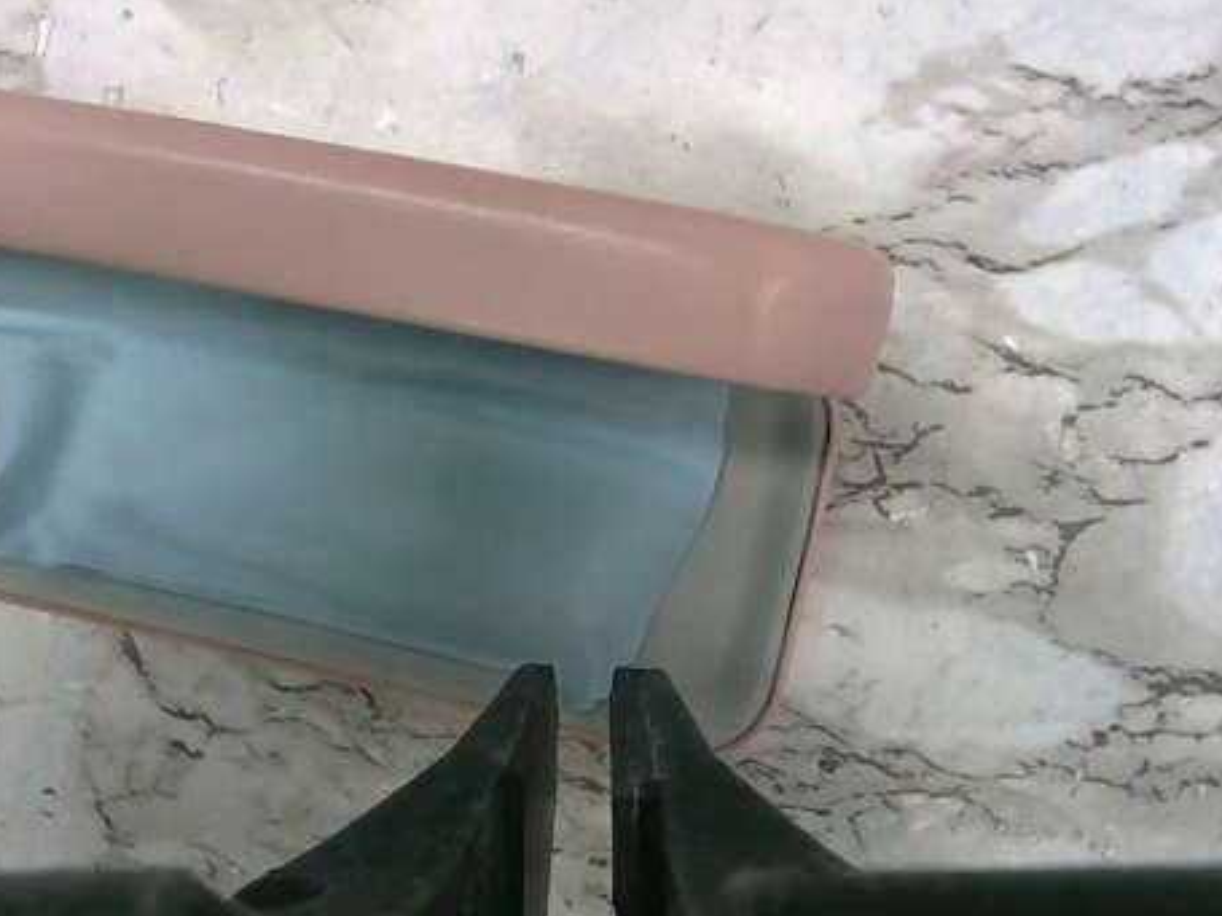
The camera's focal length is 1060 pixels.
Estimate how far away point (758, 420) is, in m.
0.174
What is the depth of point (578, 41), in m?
0.173
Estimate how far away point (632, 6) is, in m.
0.171
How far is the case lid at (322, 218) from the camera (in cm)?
9.4
